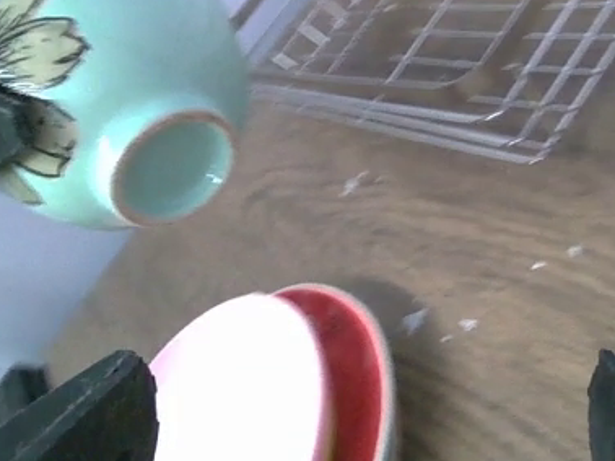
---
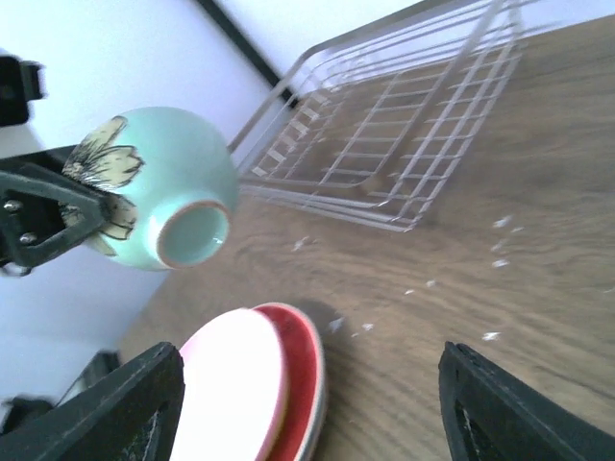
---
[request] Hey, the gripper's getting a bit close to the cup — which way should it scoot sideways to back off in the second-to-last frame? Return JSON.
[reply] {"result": "right"}
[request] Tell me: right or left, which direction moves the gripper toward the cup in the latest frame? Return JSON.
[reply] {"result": "left"}
